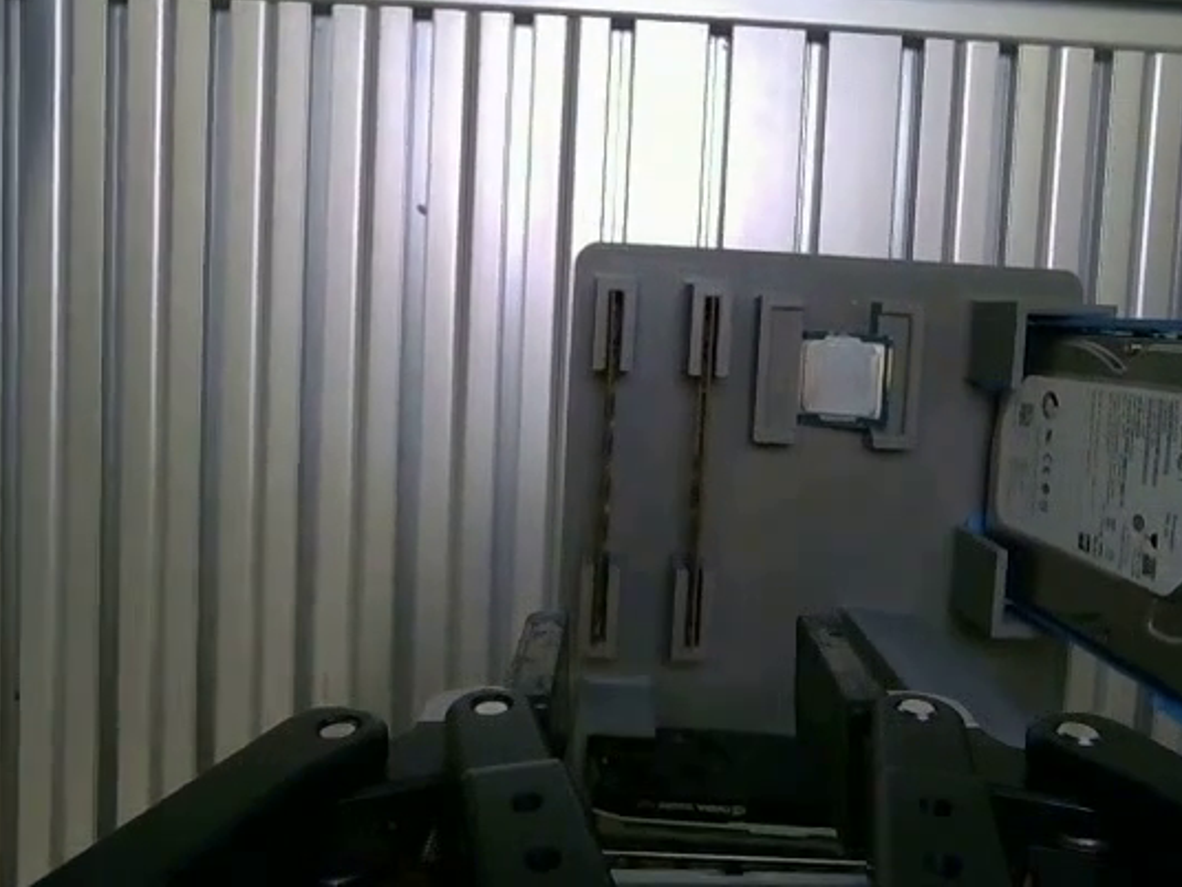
What's the distance to the small square silver processor chip near (843, 378) from the camera position?
[1] 48.4 cm
[2] 97.1 cm
[3] 34.1 cm
[4] 68.5 cm
3
Need depth of the grey plastic holder tray near (797, 554) from the camera.
[1] 5.6 cm
[2] 10.3 cm
[3] 19.1 cm
[4] 35.3 cm
4
How wide must the gripper open to fit around the small square silver processor chip near (843, 378)?
[1] 5.4 cm
[2] 3.2 cm
2
What's the camera's distance to the ribbed aluminium table near (245, 378)?
[1] 34.8 cm
[2] 7.7 cm
[3] 73.8 cm
[4] 16.4 cm
1
